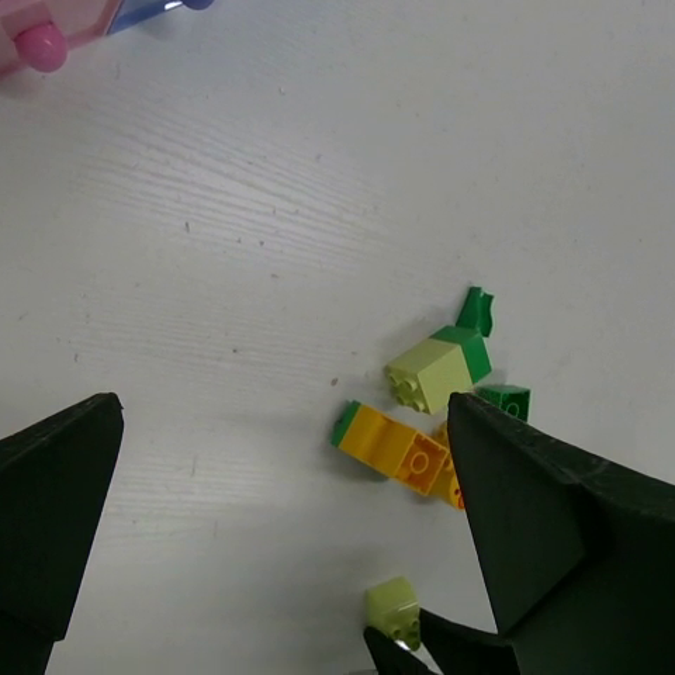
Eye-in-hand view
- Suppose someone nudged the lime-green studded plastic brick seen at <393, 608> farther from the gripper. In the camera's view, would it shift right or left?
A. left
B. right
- B
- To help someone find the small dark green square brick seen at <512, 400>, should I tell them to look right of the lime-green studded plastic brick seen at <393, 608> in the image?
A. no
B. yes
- B
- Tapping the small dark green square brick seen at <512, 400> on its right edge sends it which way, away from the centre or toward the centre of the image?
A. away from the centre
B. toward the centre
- B
